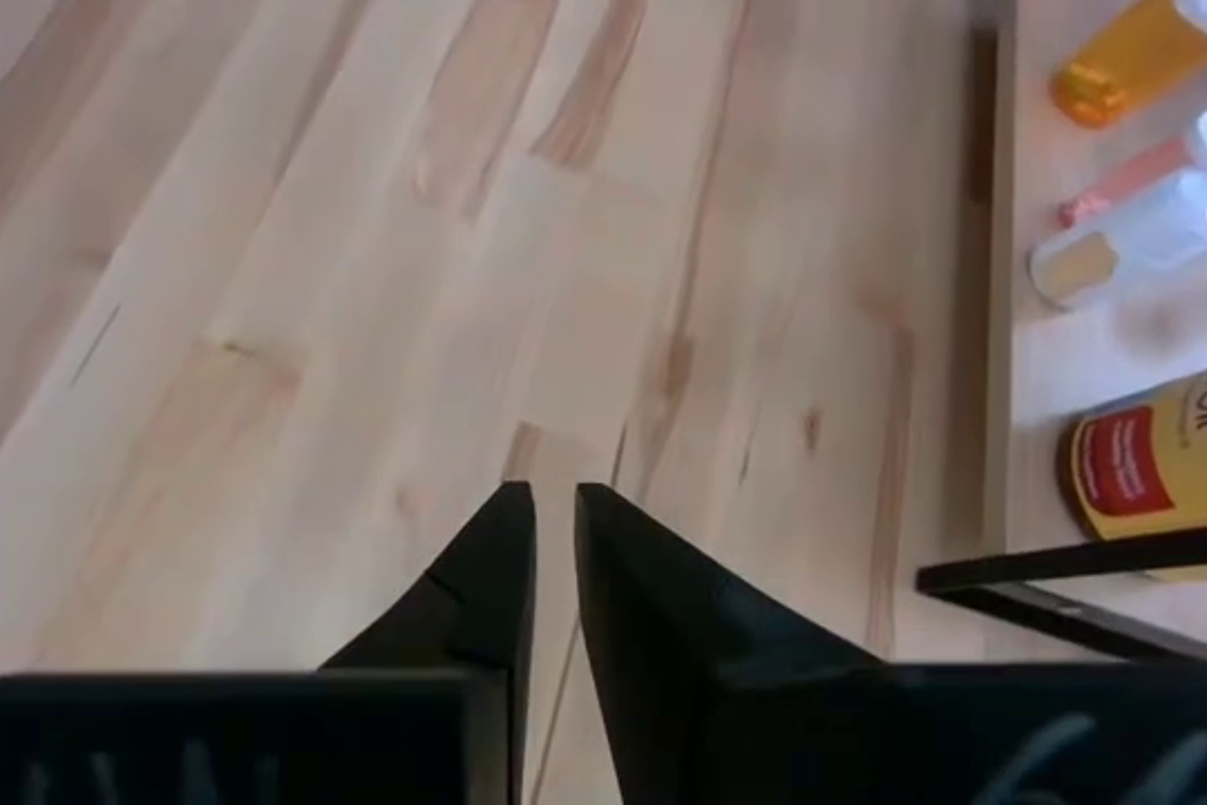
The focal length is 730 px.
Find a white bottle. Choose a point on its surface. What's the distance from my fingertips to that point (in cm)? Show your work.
Where the fingertips would meet: pixel (575, 521), depth ≈ 10.9 cm
White bottle: pixel (1143, 238), depth ≈ 27.8 cm
Forward = object depth − fingertip depth = 27.8 − 10.9 = 16.9 cm
Right of the fingertips ≈ 23.5 cm
Down from the fingertips ≈ -8.0 cm
Straight-line distance = √(forward² + right² + down²) = √(16.9² + 23.5² + (-8.0)²) = 30.0 cm
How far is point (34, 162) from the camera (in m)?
0.298
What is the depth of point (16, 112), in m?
0.303
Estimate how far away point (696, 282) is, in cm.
34.1
